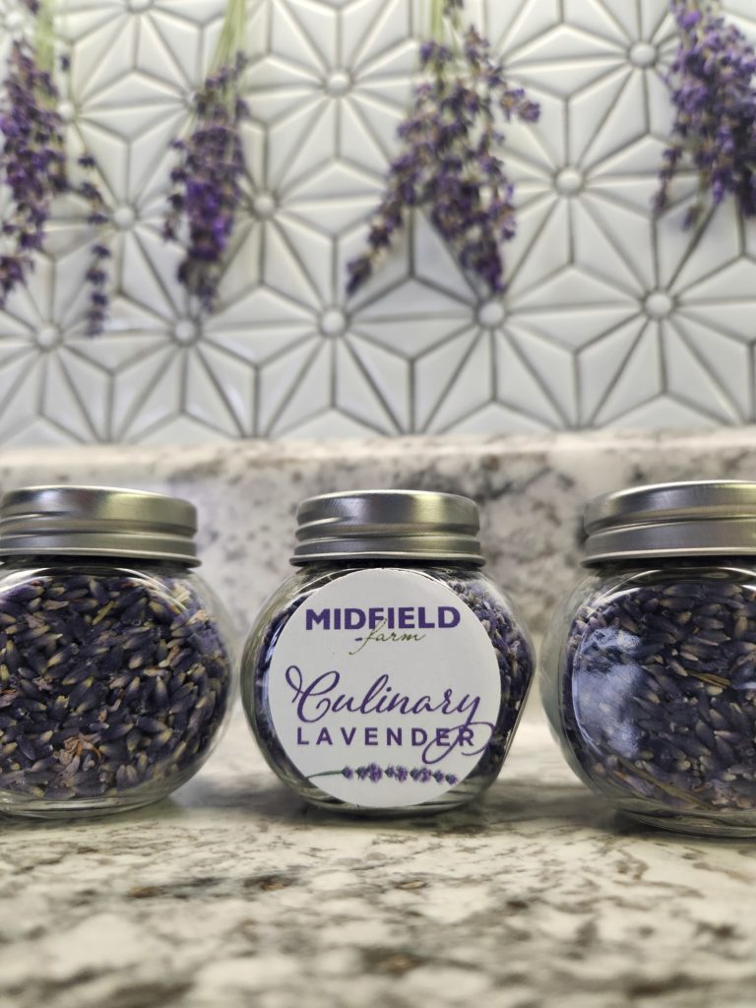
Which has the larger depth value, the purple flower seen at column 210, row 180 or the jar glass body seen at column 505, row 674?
My answer is the purple flower.
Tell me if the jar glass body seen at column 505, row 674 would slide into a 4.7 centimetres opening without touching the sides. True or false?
false
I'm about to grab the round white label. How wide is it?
Something like 4.9 centimetres.
